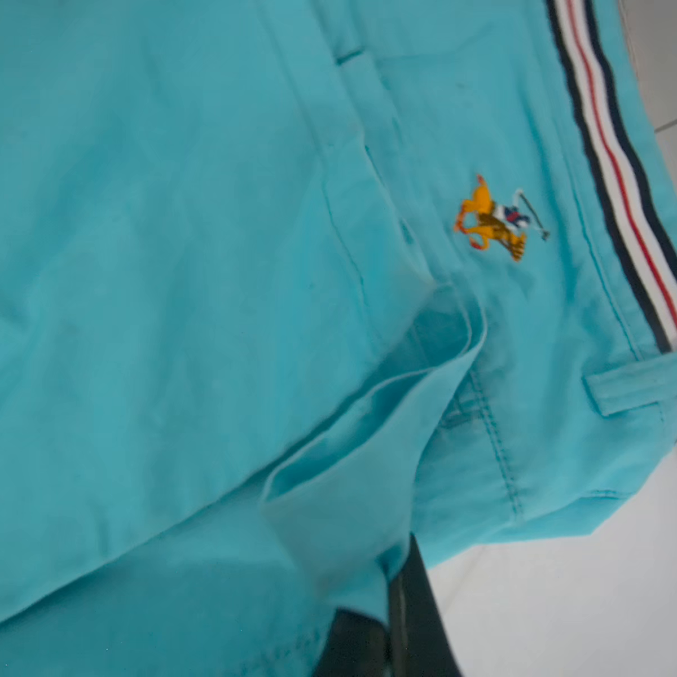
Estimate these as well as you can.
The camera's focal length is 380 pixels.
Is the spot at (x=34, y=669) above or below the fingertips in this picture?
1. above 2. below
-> 2
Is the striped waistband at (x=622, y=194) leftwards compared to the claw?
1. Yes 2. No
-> 2
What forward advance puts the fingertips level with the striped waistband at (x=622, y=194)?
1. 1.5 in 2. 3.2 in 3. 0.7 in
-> 2
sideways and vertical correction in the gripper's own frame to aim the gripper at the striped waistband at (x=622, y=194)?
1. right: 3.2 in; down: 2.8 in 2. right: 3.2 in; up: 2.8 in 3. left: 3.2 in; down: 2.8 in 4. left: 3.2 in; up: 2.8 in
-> 2
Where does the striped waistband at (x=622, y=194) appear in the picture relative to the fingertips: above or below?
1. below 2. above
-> 2
